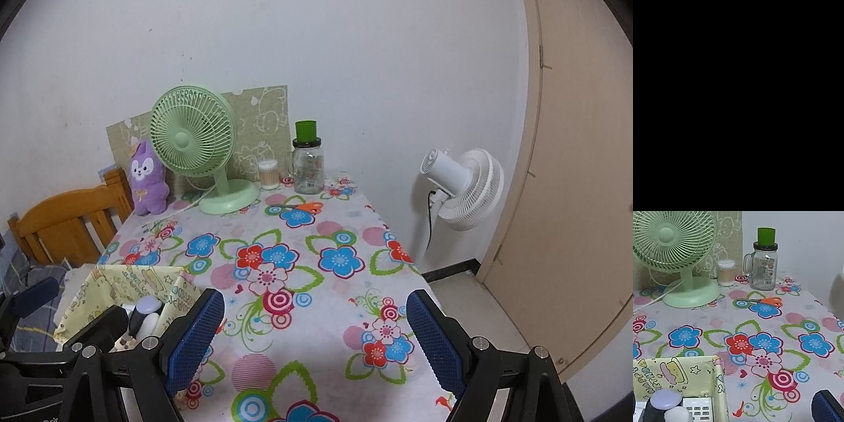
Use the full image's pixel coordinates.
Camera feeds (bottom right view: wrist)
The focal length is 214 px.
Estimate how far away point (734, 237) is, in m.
0.67
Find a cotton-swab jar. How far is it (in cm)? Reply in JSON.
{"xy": [726, 272], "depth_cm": 64.7}
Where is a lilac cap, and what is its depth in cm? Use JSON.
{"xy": [666, 399], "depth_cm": 27.7}
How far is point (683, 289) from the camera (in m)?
0.61
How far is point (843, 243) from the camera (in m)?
0.76
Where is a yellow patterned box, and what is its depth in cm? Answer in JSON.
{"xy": [681, 375], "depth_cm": 28.5}
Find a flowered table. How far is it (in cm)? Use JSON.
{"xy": [788, 359], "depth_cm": 40.1}
